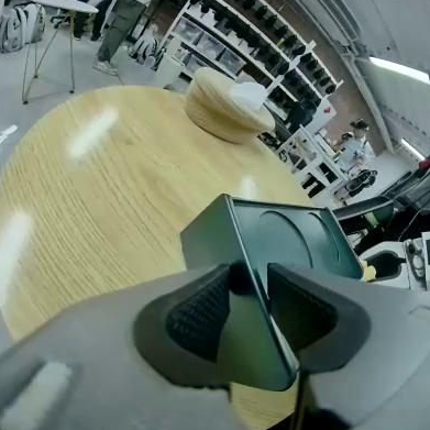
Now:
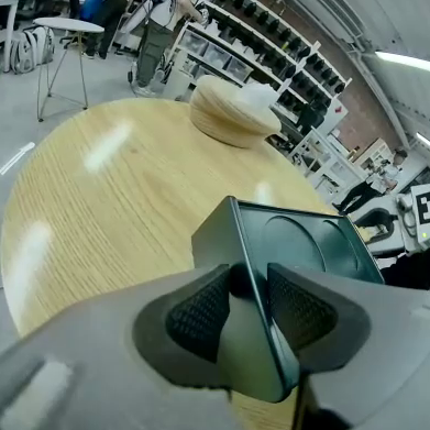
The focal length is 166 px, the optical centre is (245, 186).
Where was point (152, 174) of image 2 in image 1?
[147, 167]
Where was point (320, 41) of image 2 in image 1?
[316, 40]
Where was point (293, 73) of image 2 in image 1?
[285, 70]
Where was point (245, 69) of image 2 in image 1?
[238, 62]
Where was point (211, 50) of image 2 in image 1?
[205, 39]
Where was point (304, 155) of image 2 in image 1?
[290, 152]
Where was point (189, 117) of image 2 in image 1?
[185, 109]
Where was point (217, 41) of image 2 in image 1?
[212, 31]
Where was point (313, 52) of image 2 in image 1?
[308, 51]
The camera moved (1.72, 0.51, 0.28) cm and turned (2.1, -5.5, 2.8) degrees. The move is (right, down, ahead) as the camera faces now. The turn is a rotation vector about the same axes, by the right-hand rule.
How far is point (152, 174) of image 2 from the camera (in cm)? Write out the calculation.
In image 1: (147, 167)
Lens distortion: too large to triangulate
Estimated depth ≈ 20.7 cm
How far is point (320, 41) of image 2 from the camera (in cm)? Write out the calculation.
In image 1: (316, 40)
Lens distortion: too large to triangulate
Estimated depth ≈ 277.9 cm
